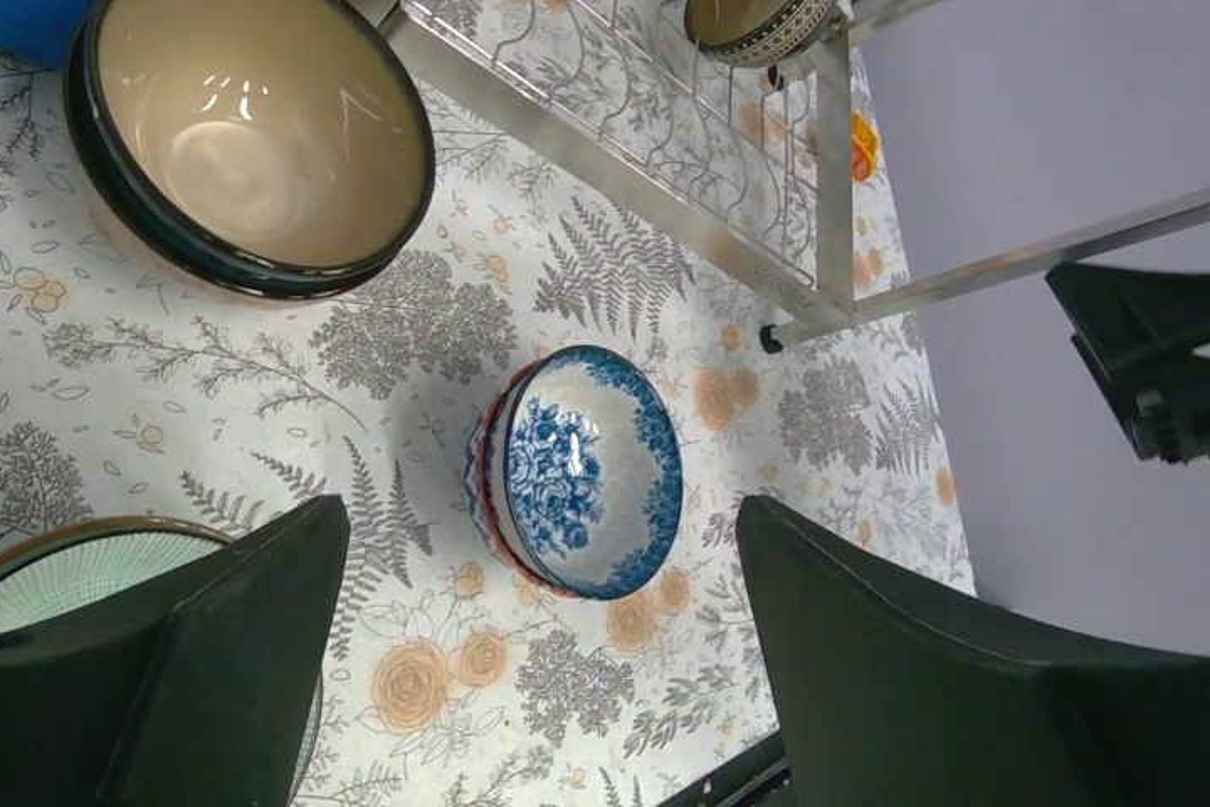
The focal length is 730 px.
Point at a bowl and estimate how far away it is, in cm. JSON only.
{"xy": [753, 37], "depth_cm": 47.4}
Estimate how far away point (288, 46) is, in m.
0.276
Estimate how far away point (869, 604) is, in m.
0.090
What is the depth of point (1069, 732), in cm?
5.6
